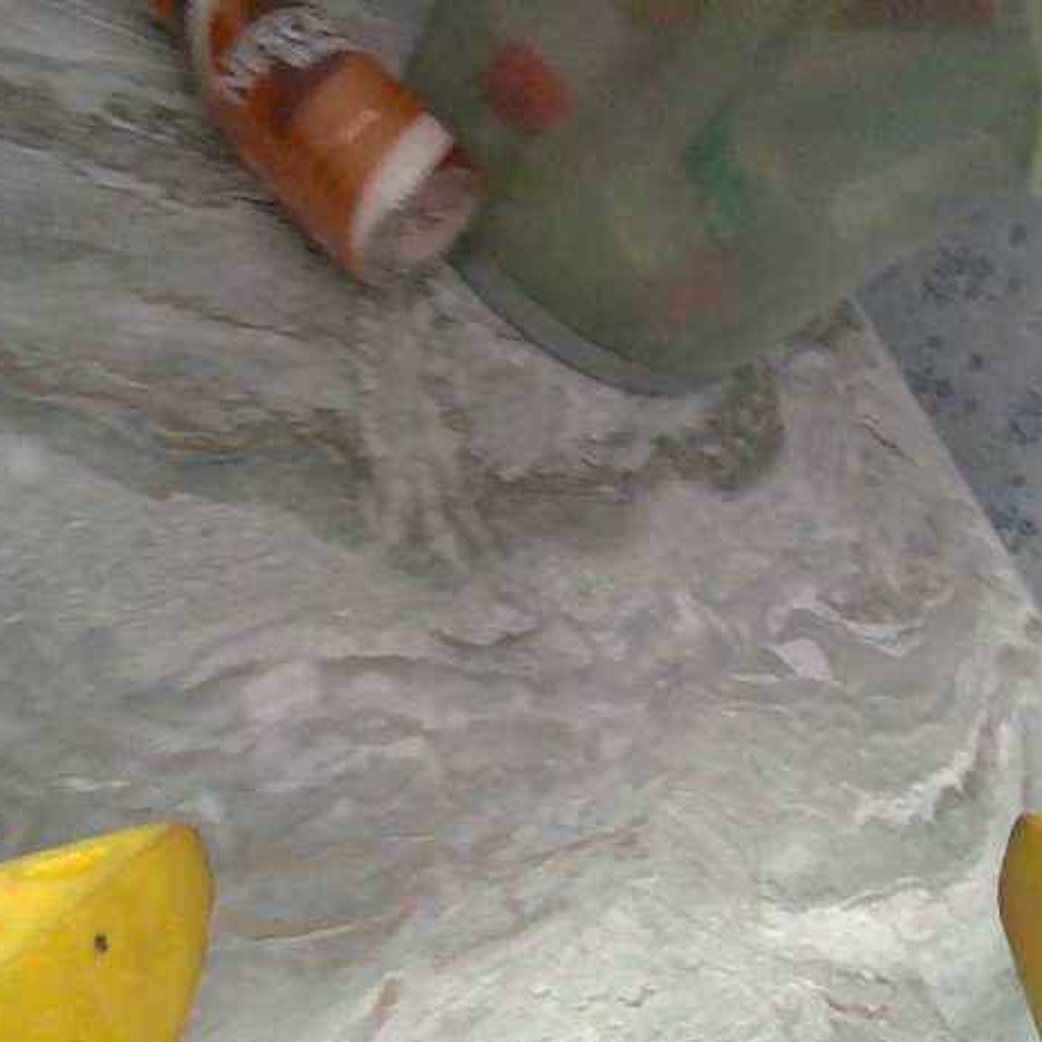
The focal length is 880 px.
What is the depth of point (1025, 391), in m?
0.60
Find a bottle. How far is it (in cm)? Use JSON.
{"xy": [321, 124], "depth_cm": 28.0}
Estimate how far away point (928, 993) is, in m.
0.36
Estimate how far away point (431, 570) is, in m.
0.30
